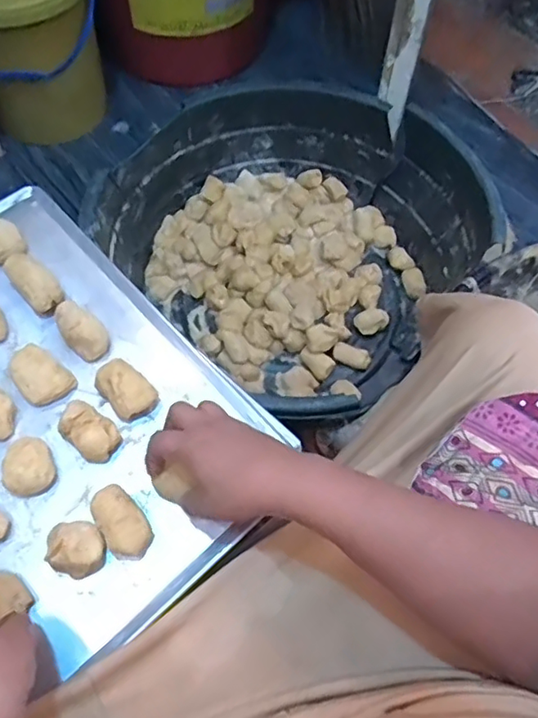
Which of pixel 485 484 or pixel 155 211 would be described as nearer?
pixel 485 484

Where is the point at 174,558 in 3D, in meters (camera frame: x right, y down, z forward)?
(-0.079, 0.168, 0.480)

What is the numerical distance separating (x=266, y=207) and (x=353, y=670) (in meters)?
0.845

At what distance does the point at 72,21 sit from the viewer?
40.00 inches

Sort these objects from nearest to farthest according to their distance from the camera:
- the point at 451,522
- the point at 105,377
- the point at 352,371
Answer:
the point at 451,522, the point at 105,377, the point at 352,371

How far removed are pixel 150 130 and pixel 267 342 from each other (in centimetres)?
57.4

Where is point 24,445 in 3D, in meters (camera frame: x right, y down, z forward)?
(-0.214, 0.075, 0.501)

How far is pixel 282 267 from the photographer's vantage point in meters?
1.004

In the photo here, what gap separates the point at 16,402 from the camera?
21.26 inches

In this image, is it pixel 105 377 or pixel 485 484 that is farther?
pixel 105 377

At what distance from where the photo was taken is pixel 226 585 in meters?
0.479

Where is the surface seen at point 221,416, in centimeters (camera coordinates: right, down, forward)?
(-3.9, 4.8, 47.2)

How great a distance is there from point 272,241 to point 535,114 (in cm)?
74.4

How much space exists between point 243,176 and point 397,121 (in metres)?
0.300

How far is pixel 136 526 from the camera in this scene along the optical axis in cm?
46.8

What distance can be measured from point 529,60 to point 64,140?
1.071 metres

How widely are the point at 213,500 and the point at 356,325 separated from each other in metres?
0.626

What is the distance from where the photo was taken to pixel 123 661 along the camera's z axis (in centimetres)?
44.7

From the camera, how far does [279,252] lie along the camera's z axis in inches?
41.26

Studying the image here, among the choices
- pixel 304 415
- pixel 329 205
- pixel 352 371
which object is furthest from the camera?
pixel 329 205

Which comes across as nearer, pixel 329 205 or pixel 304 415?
pixel 304 415

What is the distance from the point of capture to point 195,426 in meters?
0.457

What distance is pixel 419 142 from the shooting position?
3.351 ft
